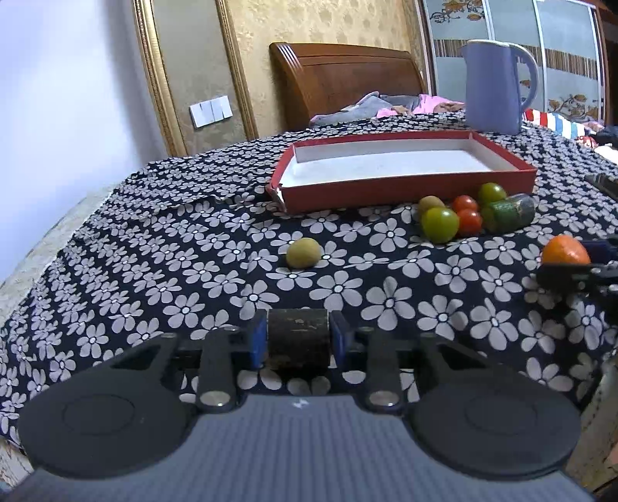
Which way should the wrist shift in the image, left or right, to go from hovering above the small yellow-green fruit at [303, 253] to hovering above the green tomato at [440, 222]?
Right

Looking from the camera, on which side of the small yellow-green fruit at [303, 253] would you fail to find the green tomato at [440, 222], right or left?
Left

